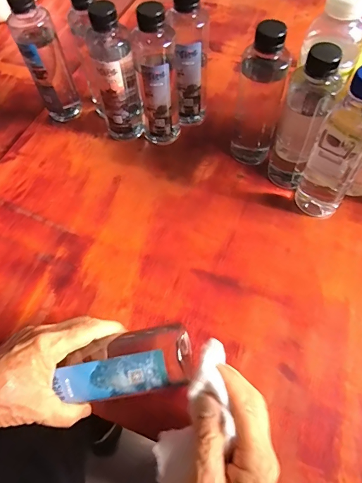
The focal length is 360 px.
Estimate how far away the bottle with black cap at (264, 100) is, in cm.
44.2
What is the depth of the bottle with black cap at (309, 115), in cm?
42.1
